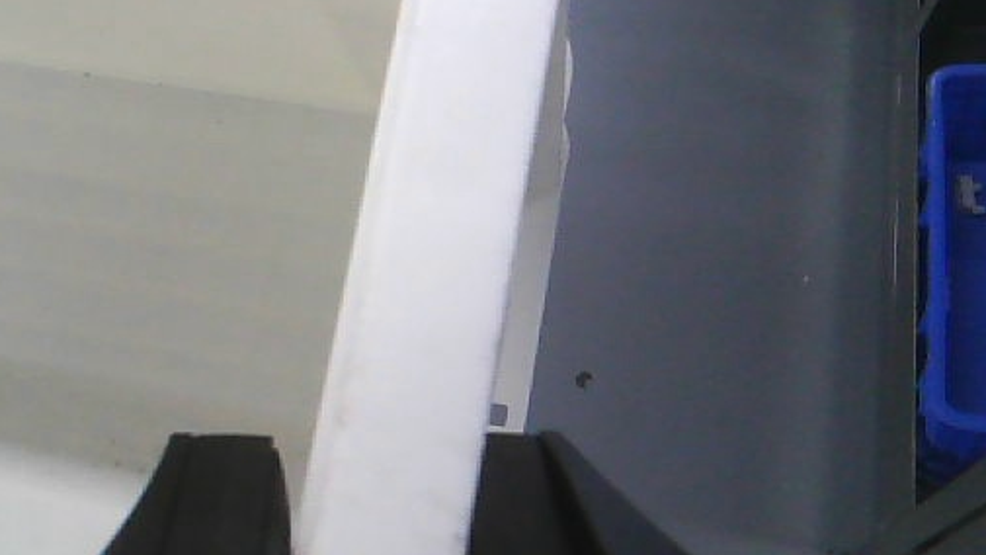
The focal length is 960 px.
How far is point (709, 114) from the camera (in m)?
1.38
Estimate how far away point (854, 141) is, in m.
1.33
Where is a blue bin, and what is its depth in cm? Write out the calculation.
Location: (957, 139)
Edges: (954, 67), (954, 460)
Apparent span = 460 - 67 = 393 px
True span ≈ 42.1 cm
Distance from the camera = focal length × true span / apparent span = 960 × 42.1 / 393 = 102.8 cm
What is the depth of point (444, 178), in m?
0.12
